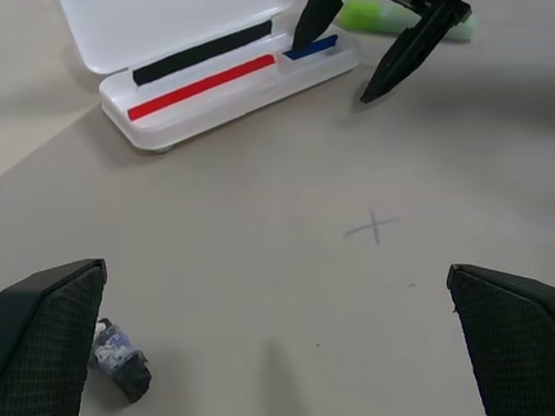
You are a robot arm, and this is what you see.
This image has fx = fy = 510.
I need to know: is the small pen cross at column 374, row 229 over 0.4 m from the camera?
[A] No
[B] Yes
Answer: [A] No
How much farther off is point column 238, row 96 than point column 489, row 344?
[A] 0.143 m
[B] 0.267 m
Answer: [B] 0.267 m
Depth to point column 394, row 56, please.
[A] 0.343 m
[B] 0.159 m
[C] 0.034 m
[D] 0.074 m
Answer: [A] 0.343 m
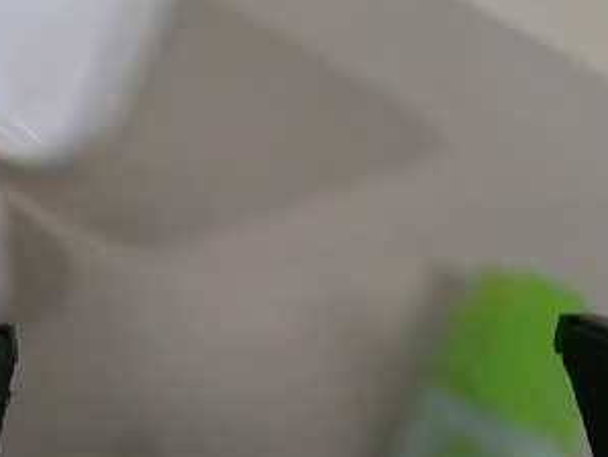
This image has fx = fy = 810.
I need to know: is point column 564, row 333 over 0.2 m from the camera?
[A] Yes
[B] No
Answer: [B] No
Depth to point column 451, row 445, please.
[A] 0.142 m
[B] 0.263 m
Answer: [A] 0.142 m
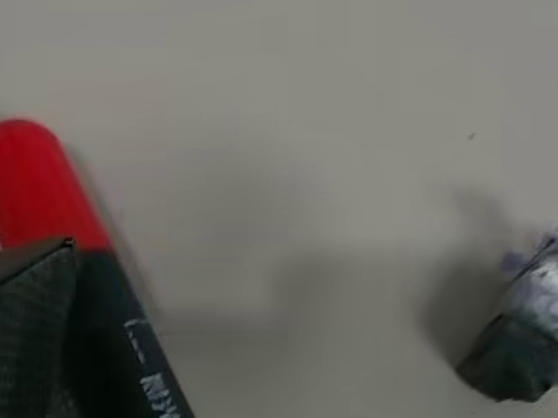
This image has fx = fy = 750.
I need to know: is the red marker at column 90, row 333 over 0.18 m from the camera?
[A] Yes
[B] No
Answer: [B] No
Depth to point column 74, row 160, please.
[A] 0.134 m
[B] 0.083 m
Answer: [A] 0.134 m
